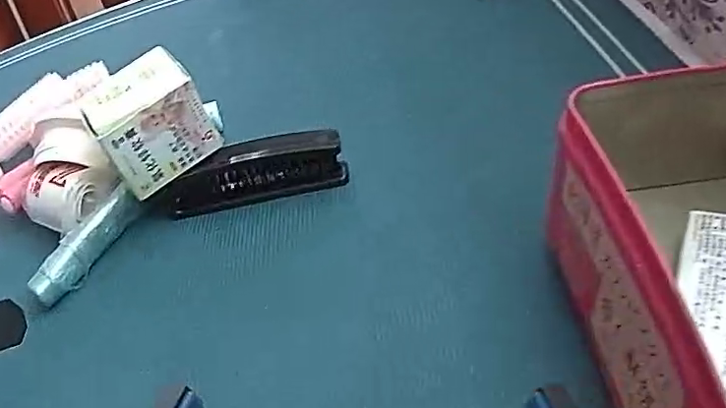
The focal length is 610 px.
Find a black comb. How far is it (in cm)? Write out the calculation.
Pixel: (277, 166)
Edges: (166, 189), (339, 154)
Size in the image = sqrt((339 - 166)^2 + (189 - 154)^2) = 177 px
Actual size ≈ 8.7 cm
Depth = focal length * actual size / size in the image = 610 * 8.7 / 177 = 30.0 cm
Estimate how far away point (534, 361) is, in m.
0.205
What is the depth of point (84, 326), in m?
0.261
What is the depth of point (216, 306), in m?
0.253
